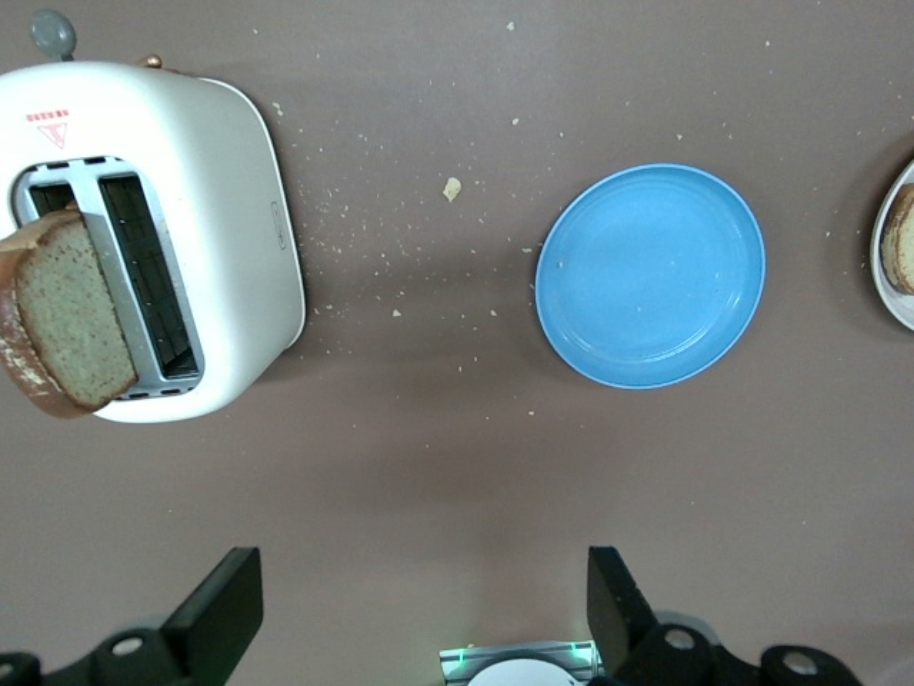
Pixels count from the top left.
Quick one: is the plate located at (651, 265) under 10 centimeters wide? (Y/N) N
